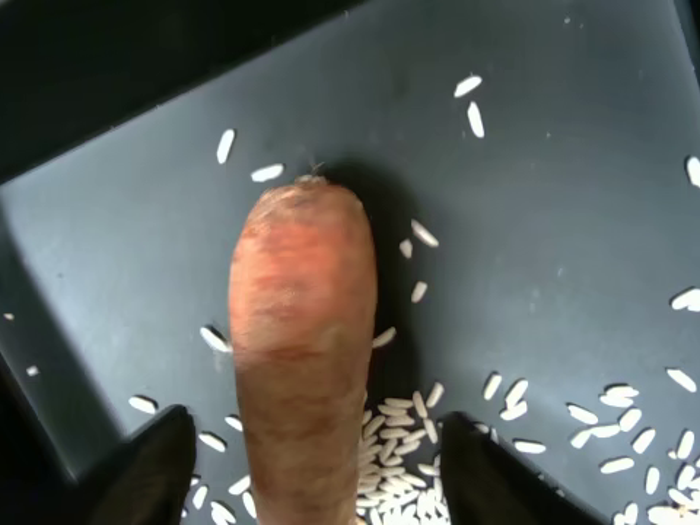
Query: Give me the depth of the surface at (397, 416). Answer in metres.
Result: I'd estimate 0.11 metres.
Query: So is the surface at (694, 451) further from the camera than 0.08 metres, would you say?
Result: yes
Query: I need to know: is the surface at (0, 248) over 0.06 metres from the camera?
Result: yes
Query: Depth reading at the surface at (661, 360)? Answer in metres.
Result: Maybe 0.11 metres.
